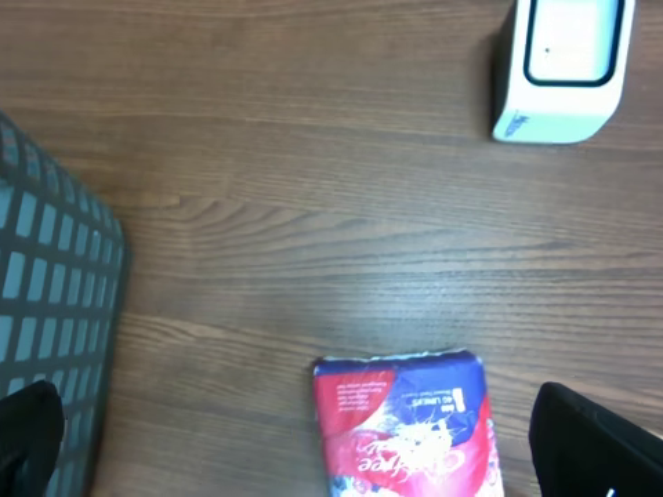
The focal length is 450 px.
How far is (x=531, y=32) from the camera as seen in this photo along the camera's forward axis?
39.1 cm

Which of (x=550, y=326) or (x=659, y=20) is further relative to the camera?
(x=659, y=20)

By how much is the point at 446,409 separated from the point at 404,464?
5.3 centimetres

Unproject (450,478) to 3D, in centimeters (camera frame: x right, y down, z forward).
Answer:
(8.8, 17.1, 34.0)

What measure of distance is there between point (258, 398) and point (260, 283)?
10.6cm

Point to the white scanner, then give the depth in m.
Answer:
[557,62], 0.392 m

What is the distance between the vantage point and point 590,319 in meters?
0.42

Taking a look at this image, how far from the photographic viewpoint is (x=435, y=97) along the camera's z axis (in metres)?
0.46

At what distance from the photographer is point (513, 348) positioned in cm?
41.5

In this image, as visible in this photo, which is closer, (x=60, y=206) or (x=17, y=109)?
(x=60, y=206)

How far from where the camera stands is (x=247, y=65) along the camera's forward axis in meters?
0.47

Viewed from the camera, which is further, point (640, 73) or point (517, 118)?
point (640, 73)

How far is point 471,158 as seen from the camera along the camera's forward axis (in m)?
0.45

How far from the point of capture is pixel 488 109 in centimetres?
45.9

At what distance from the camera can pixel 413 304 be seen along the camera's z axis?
42.3 cm

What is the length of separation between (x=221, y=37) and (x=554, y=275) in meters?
0.41

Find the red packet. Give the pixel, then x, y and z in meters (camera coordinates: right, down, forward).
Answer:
(405, 420), at (0.056, 0.131, 0.348)

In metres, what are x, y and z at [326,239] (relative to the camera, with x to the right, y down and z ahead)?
(-0.006, -0.009, 0.436)

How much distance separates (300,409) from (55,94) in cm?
43.1
